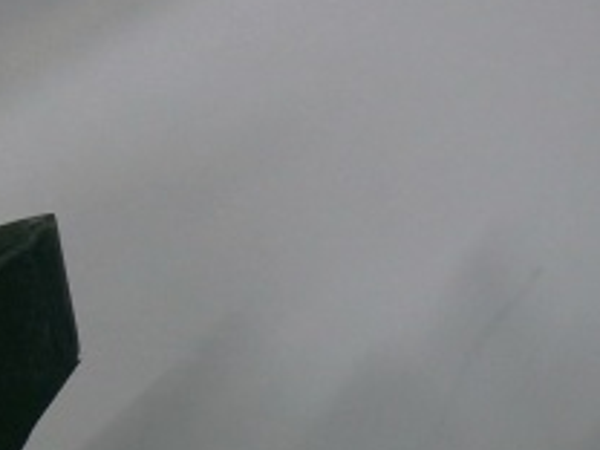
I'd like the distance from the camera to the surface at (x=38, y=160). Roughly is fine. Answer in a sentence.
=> By my estimate, the surface at (x=38, y=160) is 15 centimetres from the camera.
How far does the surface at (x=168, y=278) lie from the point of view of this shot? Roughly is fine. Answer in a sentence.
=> The range from the camera to the surface at (x=168, y=278) is 14 centimetres.
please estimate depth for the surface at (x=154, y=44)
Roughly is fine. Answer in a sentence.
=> The range from the camera to the surface at (x=154, y=44) is 18 centimetres.
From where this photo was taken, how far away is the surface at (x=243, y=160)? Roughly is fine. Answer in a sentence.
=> The estimated depth of the surface at (x=243, y=160) from the camera is 16 centimetres.
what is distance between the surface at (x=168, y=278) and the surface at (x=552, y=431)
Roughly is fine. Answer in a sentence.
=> From the surface at (x=168, y=278) to the surface at (x=552, y=431) it is 9 centimetres.
